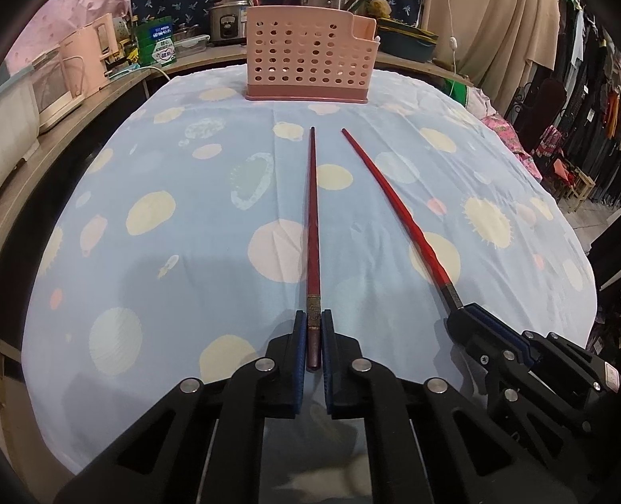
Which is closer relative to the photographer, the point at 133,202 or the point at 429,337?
the point at 429,337

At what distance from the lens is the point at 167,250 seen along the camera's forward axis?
5.85 inches

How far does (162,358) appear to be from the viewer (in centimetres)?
10.9

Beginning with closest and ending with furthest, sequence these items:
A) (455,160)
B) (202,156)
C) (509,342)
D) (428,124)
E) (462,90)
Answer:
(509,342) < (202,156) < (455,160) < (428,124) < (462,90)

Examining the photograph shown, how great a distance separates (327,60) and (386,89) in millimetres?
175

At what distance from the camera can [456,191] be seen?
20.8cm

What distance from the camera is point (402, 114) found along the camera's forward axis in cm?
29.0

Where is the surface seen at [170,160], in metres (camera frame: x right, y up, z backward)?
(-0.142, 0.092, -0.206)

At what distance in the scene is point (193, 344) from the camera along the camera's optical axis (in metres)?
0.117

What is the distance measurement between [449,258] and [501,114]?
4.440ft

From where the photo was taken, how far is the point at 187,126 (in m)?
0.245

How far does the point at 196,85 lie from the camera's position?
1.124 feet

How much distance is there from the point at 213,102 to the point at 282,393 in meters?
0.365

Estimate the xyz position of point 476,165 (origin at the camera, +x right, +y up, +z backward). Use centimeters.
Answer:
(21.1, 11.1, -24.5)

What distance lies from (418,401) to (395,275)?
0.094m

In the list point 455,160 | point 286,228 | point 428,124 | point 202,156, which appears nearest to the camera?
point 286,228

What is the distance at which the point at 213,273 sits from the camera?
142 millimetres

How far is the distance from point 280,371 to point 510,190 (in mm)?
326

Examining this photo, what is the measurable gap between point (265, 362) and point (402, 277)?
104mm

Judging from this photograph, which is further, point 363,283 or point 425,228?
point 425,228

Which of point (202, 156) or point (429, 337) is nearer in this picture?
point (429, 337)

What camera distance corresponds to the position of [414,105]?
337 mm

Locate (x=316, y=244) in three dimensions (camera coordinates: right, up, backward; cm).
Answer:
(0.4, 0.5, -15.6)
